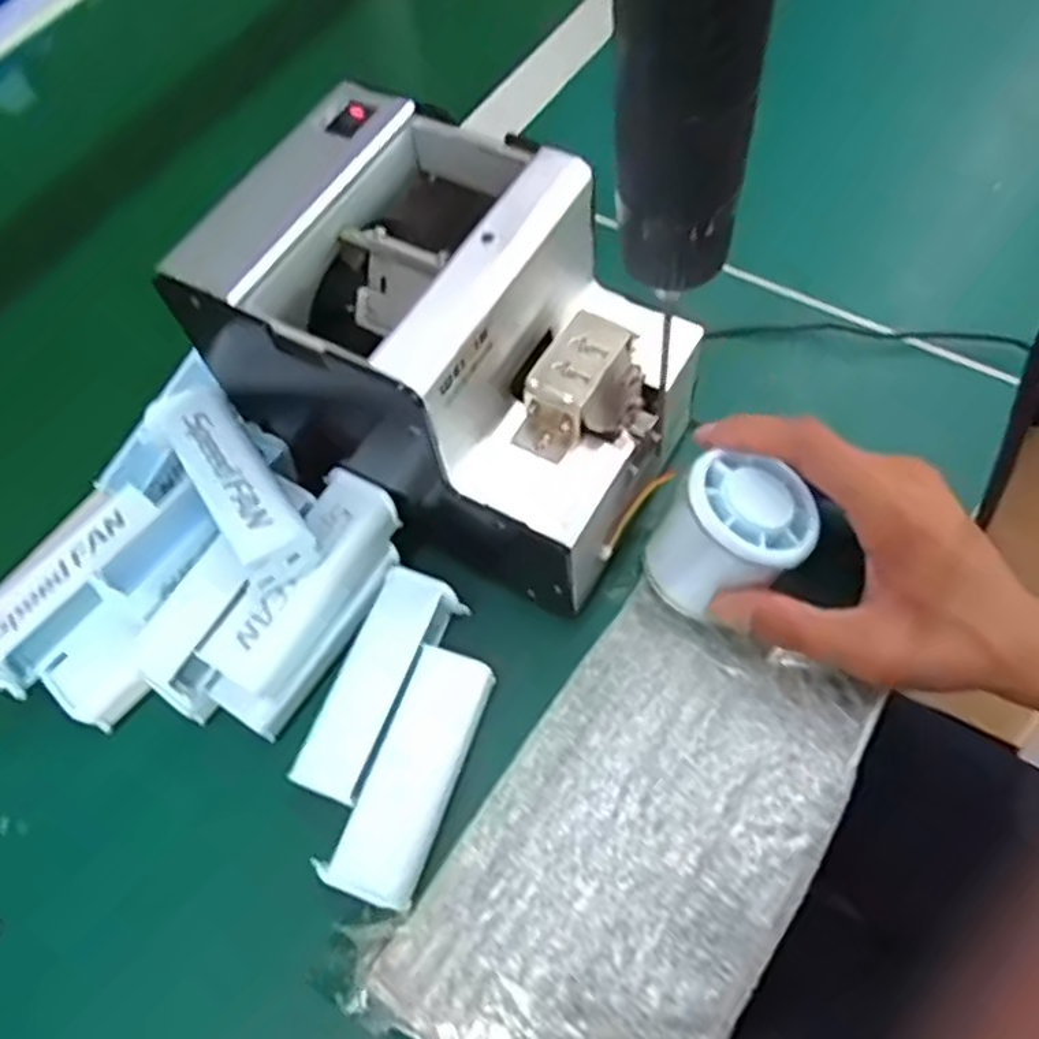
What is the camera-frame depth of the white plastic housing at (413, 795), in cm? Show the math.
Edges: (449, 650), (353, 898)
Actual span across the view ~ 11.4 cm
Apparent span = sqrt((449 - 353)**2 + (898 - 650)**2) = 266 px
Focal length ~ 810 px
Distance from the camera = focal length * actual span / apparent span = 810 * 11.4 / 266 = 34.7 cm
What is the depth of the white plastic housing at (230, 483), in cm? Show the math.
Edges: (172, 395), (298, 576)
Actual span across the view ~ 9.7 cm
Apparent span = sqrt((298 - 172)**2 + (576 - 395)**2) = 221 px
Distance from the camera = focal length * actual span / apparent span = 810 * 9.7 / 221 = 35.6 cm
